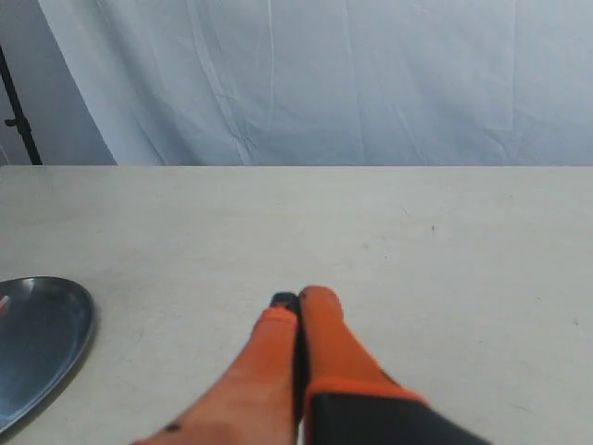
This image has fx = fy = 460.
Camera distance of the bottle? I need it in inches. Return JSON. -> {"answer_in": null}
